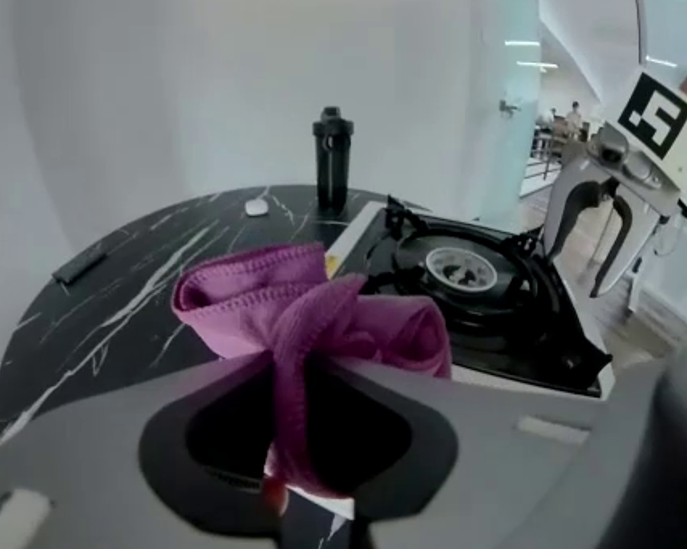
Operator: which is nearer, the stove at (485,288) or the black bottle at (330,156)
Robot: the stove
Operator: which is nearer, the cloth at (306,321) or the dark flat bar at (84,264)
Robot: the cloth
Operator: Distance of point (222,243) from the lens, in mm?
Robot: about 389mm
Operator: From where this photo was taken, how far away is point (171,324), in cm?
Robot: about 24.4cm
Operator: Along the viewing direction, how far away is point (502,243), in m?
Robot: about 0.244m
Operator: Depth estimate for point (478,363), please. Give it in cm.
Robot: about 14.9cm
